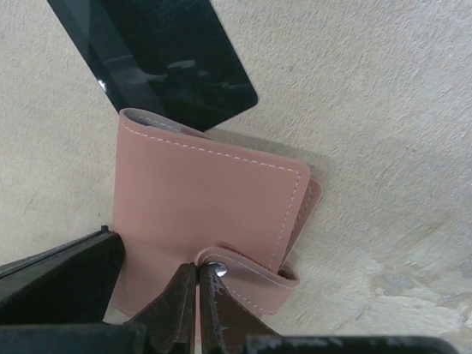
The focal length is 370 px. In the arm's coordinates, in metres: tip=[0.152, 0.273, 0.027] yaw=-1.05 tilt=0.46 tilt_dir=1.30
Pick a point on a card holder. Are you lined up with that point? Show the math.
Card holder: at (216, 201)
Where the gripper would land: (217, 244)
Gap right in the image ~ 0.004 m
Gap up in the image ~ 0.030 m
Image right, in the arm's axes = (cos(yaw), sin(yaw)) = (cos(-1.05), sin(-1.05)) = (0.498, -0.867)
Image up, in the arm's axes = (-sin(yaw), cos(yaw)) = (0.867, 0.498)
Move = gap right * image right + gap up * image up = 0.004 * (0.498, -0.867) + 0.030 * (0.867, 0.498) = (0.028, 0.011) m
Target = tip + move = (0.152, 0.273) + (0.028, 0.011) = (0.180, 0.284) m
Length of the move = sqrt(0.028**2 + 0.011**2) = 0.030 m
Lined up (within 0.02 m)? 0.030 >= 0.02, so no
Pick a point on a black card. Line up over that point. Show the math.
Black card: at (152, 43)
Where the gripper would land: (217, 244)
Gap right in the image ~ -0.024 m
Gap up in the image ~ 0.083 m
Image right, in the arm's axes = (cos(yaw), sin(yaw)) = (cos(-1.05), sin(-1.05)) = (0.498, -0.867)
Image up, in the arm's axes = (-sin(yaw), cos(yaw)) = (0.867, 0.498)
Move = gap right * image right + gap up * image up = -0.024 * (0.498, -0.867) + 0.083 * (0.867, 0.498) = (0.060, 0.062) m
Target = tip + move = (0.152, 0.273) + (0.060, 0.062) = (0.212, 0.335) m
Length of the move = sqrt(0.060**2 + 0.062**2) = 0.086 m
Already lined up (within 0.02 m)? 0.086 >= 0.02, so no
